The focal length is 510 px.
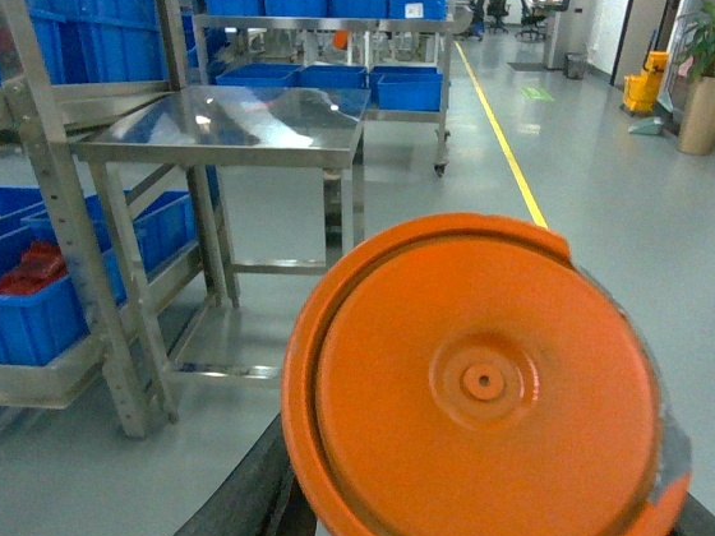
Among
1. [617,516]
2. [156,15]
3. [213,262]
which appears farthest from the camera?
[213,262]

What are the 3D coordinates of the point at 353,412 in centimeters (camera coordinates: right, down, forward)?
(-0.1, 1.9, 6.5)

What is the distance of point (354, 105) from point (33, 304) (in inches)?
33.46

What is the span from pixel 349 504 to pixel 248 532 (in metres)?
0.013

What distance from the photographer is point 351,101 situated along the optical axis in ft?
4.498

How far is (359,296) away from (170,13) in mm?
1604

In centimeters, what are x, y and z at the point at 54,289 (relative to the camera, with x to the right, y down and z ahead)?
(-62.5, 4.4, 107.9)

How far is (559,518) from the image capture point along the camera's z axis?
0.061 m

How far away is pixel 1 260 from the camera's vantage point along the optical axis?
1.372 metres

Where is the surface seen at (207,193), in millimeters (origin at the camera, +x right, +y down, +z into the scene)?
(-475, -237, 1654)

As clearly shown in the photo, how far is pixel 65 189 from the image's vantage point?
1002mm

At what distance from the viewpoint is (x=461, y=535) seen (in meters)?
0.062

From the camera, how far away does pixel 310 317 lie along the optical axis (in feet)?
0.221

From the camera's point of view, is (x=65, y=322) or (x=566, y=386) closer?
(x=566, y=386)

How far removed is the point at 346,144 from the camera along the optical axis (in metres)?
1.020

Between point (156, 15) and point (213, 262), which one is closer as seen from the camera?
point (156, 15)

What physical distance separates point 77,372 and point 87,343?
0.216 ft

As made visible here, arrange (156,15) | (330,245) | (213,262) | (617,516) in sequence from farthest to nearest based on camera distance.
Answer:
(213,262), (156,15), (330,245), (617,516)

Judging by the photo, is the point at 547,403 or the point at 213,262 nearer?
the point at 547,403

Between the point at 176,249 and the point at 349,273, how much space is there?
1819mm

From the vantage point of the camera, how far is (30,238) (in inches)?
57.78

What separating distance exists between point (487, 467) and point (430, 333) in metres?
0.018

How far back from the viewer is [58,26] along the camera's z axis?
116.7 centimetres
